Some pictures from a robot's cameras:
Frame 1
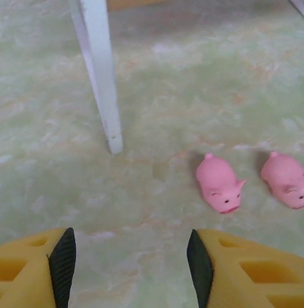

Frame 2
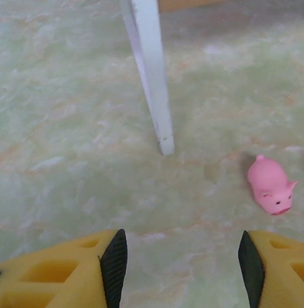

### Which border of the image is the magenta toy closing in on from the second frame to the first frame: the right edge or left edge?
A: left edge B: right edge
A

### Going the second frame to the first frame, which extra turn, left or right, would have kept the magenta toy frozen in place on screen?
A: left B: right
A

